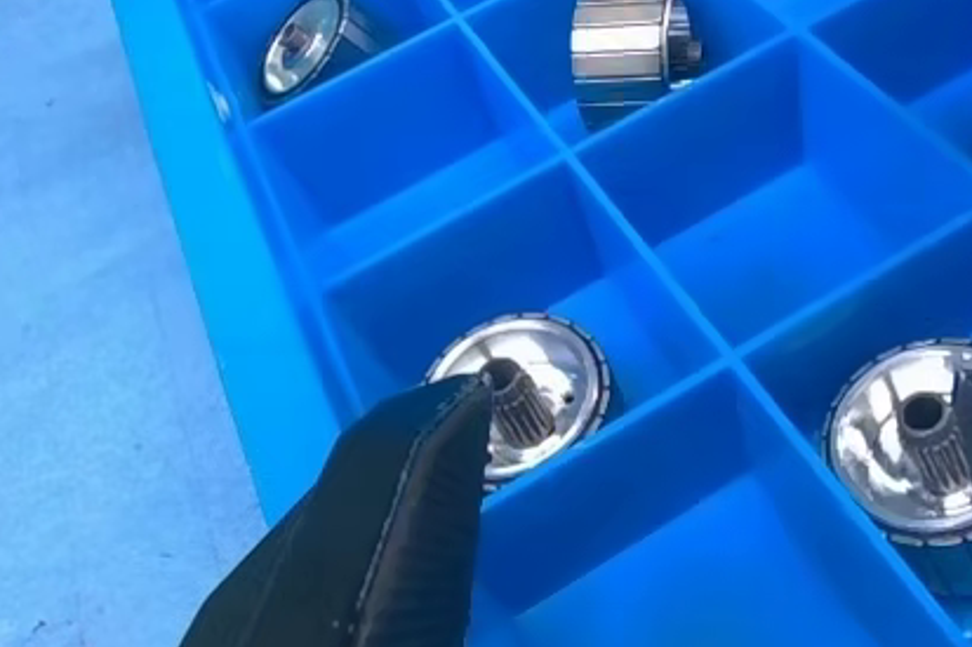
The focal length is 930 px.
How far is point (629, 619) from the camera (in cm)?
15.0
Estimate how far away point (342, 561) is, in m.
0.069
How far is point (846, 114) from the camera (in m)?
0.177
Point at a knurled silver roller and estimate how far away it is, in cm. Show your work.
Pixel: (636, 52)
Opposite edges: (572, 64), (691, 19)
Size in pixels = √((691 − 572)² + (64 − 19)²) = 127 px
True size ≈ 2.8 cm
Distance from the camera = focal length × true size / size in pixels = 930 × 2.8 / 127 = 20.5 cm
